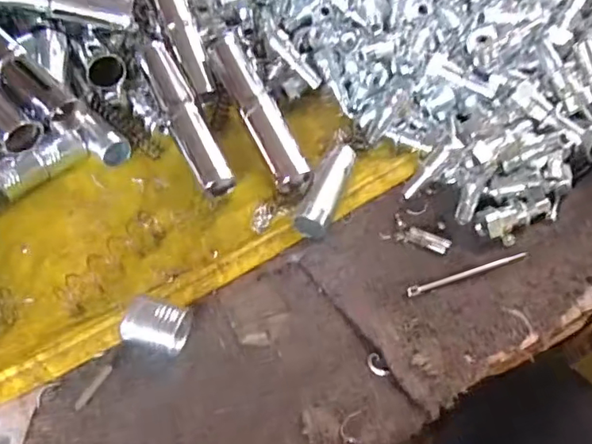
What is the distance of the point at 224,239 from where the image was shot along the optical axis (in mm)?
361

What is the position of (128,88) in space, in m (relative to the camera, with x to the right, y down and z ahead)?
(-0.136, -0.108, 0.430)

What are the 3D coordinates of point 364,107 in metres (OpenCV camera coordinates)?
(0.054, -0.090, 0.419)

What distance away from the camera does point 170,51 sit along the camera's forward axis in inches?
16.08

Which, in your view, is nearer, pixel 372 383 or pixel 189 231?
pixel 372 383

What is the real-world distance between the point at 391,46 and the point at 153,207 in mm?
218

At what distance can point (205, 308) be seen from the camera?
0.333 m

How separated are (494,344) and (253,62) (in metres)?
0.281

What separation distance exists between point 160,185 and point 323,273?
0.456 feet

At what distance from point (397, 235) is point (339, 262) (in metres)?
0.045

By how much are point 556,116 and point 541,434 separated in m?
0.306

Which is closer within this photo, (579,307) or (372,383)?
(372,383)

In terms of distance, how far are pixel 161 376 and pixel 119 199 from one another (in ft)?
0.455

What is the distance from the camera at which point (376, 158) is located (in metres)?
0.405

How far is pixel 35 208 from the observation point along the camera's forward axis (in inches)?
14.77

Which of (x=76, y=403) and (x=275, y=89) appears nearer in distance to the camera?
(x=76, y=403)

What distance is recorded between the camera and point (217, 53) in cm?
40.2

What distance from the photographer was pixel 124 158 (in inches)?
15.69

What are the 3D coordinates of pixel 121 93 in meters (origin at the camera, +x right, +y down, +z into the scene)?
(-0.140, -0.103, 0.427)

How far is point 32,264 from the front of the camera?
0.348 metres

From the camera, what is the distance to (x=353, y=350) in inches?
12.47

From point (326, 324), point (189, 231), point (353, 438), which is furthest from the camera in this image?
point (189, 231)

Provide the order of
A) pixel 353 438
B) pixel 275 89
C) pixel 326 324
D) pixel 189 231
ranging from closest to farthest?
pixel 353 438 < pixel 326 324 < pixel 189 231 < pixel 275 89
